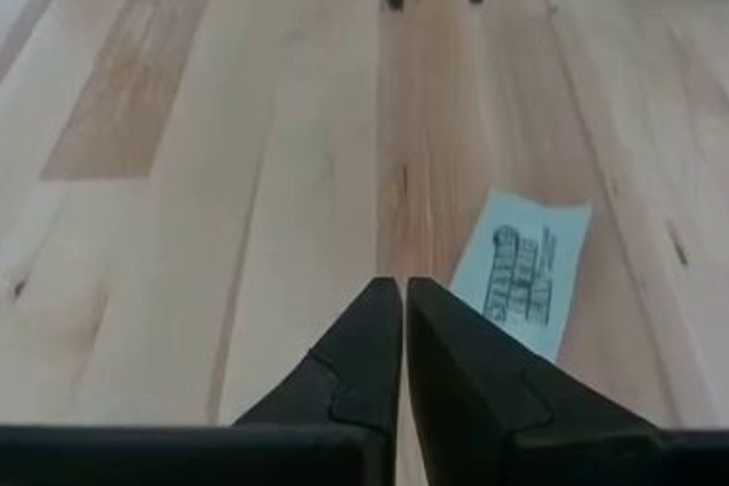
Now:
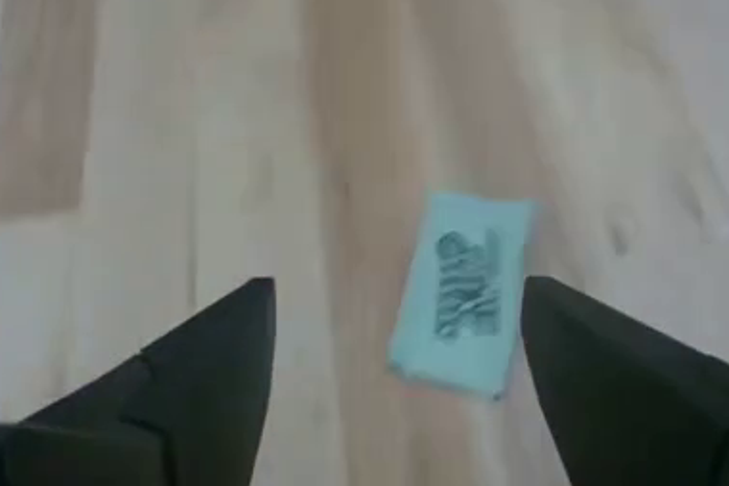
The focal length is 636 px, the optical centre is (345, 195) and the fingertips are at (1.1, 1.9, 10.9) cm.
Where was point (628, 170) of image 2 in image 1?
[693, 195]
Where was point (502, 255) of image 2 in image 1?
[556, 253]
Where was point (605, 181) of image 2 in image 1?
[669, 202]
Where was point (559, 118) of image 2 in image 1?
[623, 145]
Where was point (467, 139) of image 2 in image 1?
[530, 153]
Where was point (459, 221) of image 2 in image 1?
[516, 219]
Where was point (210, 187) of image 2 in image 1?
[274, 172]
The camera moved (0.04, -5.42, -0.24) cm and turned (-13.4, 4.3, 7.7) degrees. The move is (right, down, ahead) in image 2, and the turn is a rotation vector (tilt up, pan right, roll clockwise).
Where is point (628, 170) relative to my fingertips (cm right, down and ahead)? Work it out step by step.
In image 1: (693, 195)
Lens distortion: small
Corrected for the turn = (693, 195) rotated by (13.4, -4.3, -7.7) degrees = (631, 3)
Parallax in y = 3 − 170 = -167 px
Pixels from centre = 3 − 195 = -192 px
Depth = (focal length × move down − pixels from centre × move ahead) ÷ parallax = (636 × (-5.42) − (-192) × (-0.24)) ÷ (-167) = (-3447.12 − 46.08) ÷ (-167) = -3493.2 ÷ (-167) = 20.9 cm
Right of the camera = (x − centre x) × depth ÷ focal length = (628 − 345) × 20.9 ÷ 636 = 9.3 cm
Down from the camera = (y − centre y) × depth ÷ focal length = (170 − 195) × 20.9 ÷ 636 = -0.8 cm
From the fingertips = (right, down, depth) − fingertips = (9.3, -0.8, 20.9) − (1.1, 1.9, 10.9) = (8.2, -2.7, 10.0) cm
Would the fingertips close on that exact spot? no
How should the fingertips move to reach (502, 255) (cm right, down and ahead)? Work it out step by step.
In image 1: (556, 253)
Lens distortion: small
Corrected for the turn = (556, 253) rotated by (13.4, -4.3, -7.7) degrees = (502, 79)
Parallax in y = 79 − 255 = -176 px
Pixels from centre = 79 − 195 = -116 px
Depth = (focal length × move down − pixels from centre × move ahead) ÷ parallax = (636 × (-5.42) − (-116) × (-0.24)) ÷ (-176) = (-3447.12 − 27.84) ÷ (-176) = -3474.96 ÷ (-176) = 19.7 cm
Right of the camera = (x − centre x) × depth ÷ focal length = (502 − 345) × 19.7 ÷ 636 = 4.9 cm
Down from the camera = (y − centre y) × depth ÷ focal length = (255 − 195) × 19.7 ÷ 636 = 1.9 cm
From the fingertips = (right, down, depth) − fingertips = (4.9, 1.9, 19.7) − (1.1, 1.9, 10.9) = (3.8, 0.0, 8.8) cm
Would the fingertips close on that exact spot? no
